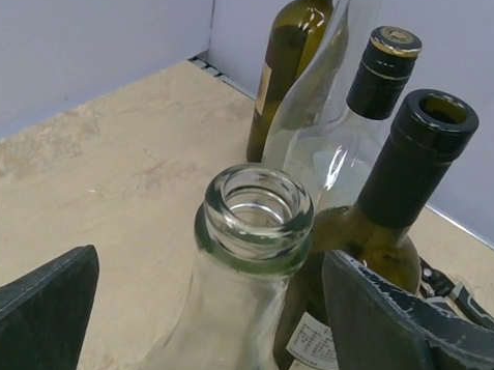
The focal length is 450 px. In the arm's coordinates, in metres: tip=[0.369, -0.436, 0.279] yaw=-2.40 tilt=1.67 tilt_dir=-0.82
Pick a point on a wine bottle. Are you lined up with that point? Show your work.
Wine bottle: pixel (361, 229)
Where the gripper would land if lowered vertically: (209, 259)
Gap right in the picture ≈ 0.074 m
Gap up in the picture ≈ 0.051 m
Picture right, in the arm's axes = (cos(yaw), sin(yaw)) = (cos(-2.40), sin(-2.40)) = (-0.737, -0.675)
Picture up, in the arm's axes = (-sin(yaw), cos(yaw)) = (0.675, -0.737)
Move = gap right * picture right + gap up * picture up = 0.074 * (-0.737, -0.675) + 0.051 * (0.675, -0.737) = (-0.020, -0.088) m
Target = tip + move = (0.369, -0.436) + (-0.020, -0.088) = (0.349, -0.524) m
Distance to move = sqrt((-0.020)^2 + (-0.088)^2) = 0.090 m
Lined up (within 0.02 m)? 0.090 >= 0.02, so no
